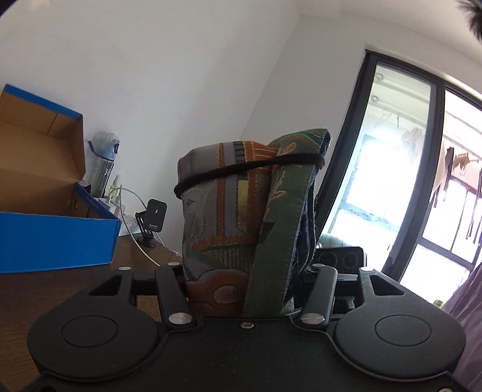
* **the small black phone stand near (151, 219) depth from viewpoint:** 534mm
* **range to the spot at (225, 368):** 43mm
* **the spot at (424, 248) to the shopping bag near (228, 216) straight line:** 2231mm
